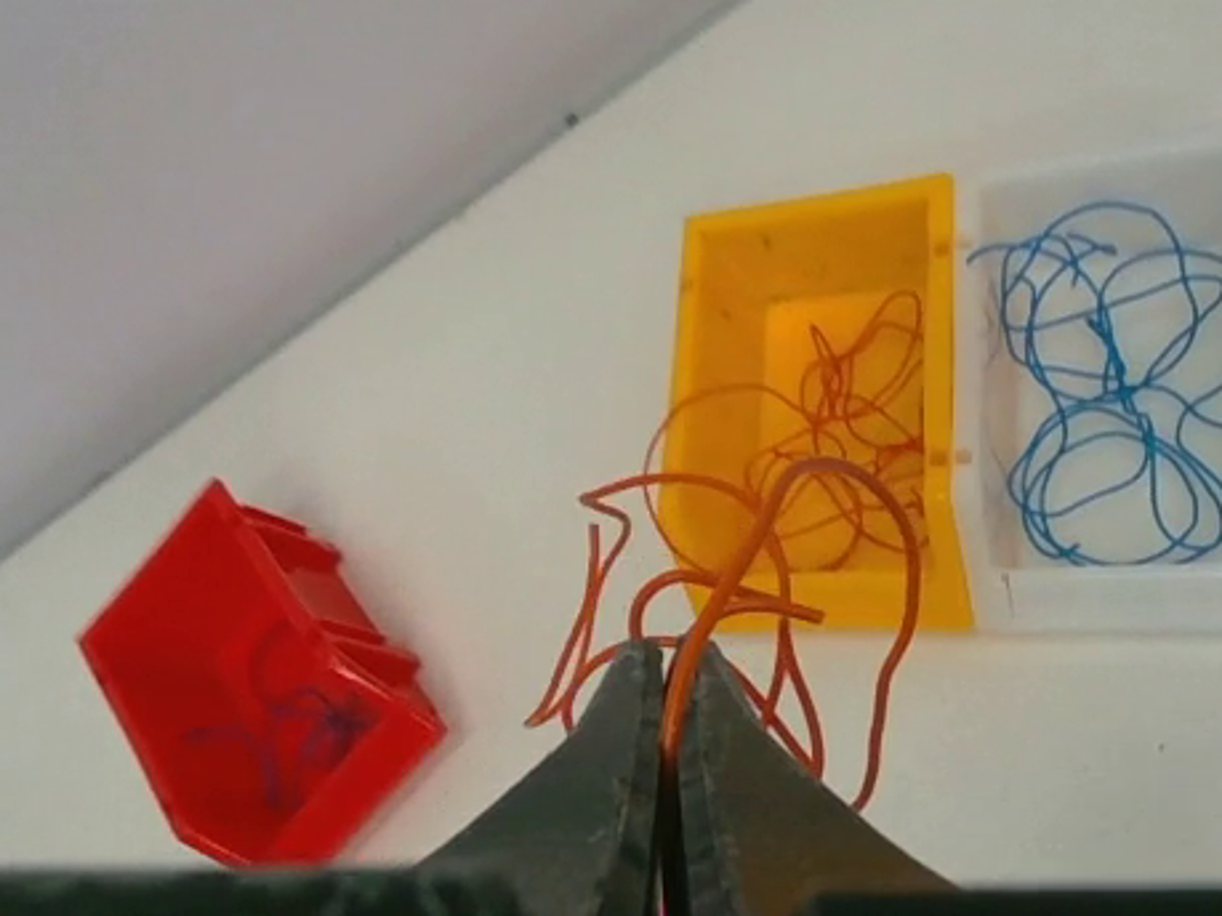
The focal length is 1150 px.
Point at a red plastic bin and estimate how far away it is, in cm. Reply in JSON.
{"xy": [275, 714], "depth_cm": 63.2}
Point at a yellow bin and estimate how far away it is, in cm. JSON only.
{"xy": [808, 275], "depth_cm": 53.6}
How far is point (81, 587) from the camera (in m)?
0.740
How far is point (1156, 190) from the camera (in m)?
0.449
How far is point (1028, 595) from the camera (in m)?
0.445
